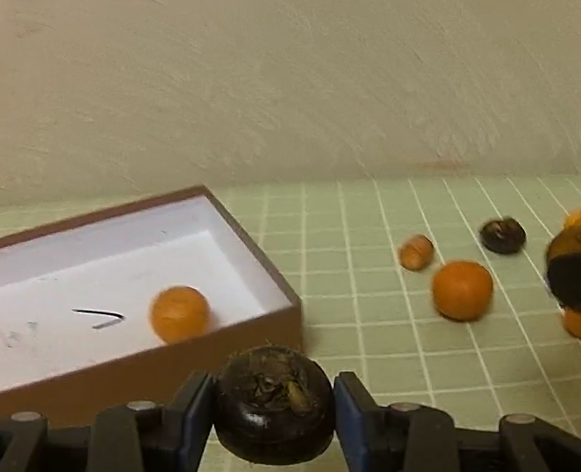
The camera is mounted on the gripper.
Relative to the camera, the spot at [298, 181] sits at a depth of 60 centimeters.
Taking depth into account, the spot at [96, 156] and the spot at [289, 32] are 26 centimeters apart.
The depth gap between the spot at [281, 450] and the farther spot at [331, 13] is 38 centimeters.
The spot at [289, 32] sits 53 centimeters from the camera.
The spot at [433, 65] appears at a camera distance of 54 centimeters.
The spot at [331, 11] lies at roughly 51 centimeters from the camera.
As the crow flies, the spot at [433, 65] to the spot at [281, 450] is 49 centimeters.
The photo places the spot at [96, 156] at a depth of 59 centimeters.
